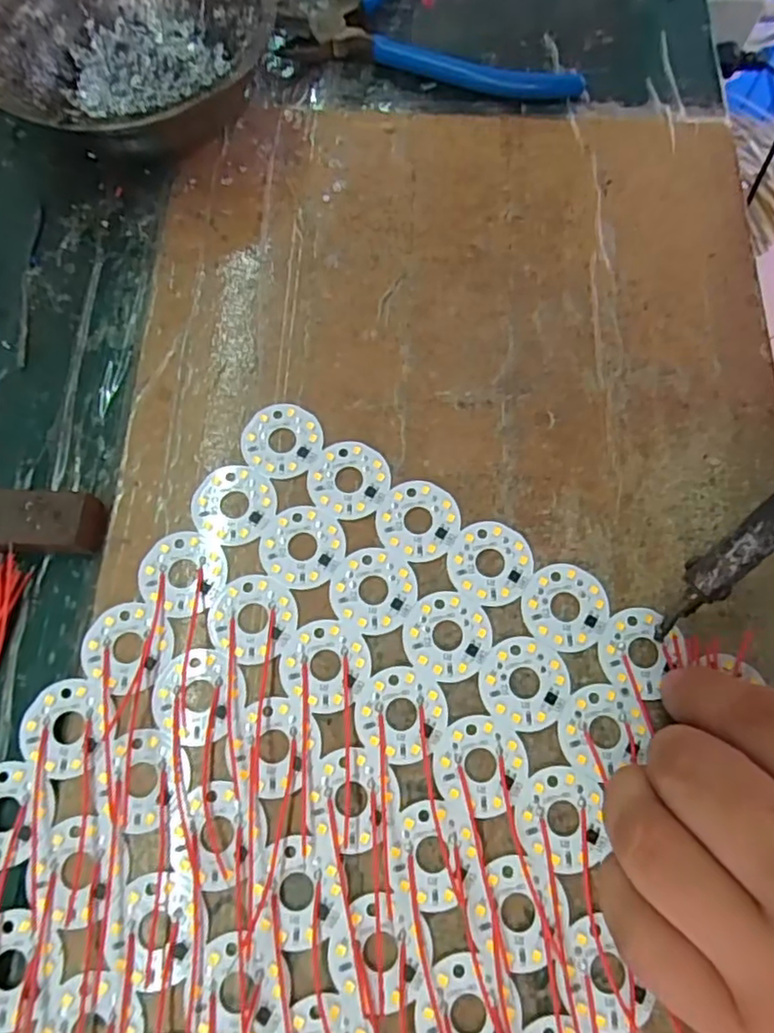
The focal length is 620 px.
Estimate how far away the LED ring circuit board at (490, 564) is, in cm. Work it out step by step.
Endpoints: (445, 563), (534, 563)
Physical span ≈ 3.2 cm
Span in pixels = 534 - 445 = 89 px
Distance = focal length × physical span / span in pixels = 620 × 3.2 / 89 = 22.3 cm
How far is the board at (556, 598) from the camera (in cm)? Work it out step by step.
Endpoints: (520, 608), (609, 608)
Physical span ≈ 3.2 cm
Span in pixels = 609 - 520 = 89 px
Distance = focal length × physical span / span in pixels = 620 × 3.2 / 89 = 22.3 cm
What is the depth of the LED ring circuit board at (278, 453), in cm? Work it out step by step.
Endpoints: (240, 441), (323, 441)
Physical span ≈ 3.2 cm
Span in pixels = 323 - 240 = 83 px
Distance = focal length × physical span / span in pixels = 620 × 3.2 / 83 = 23.9 cm
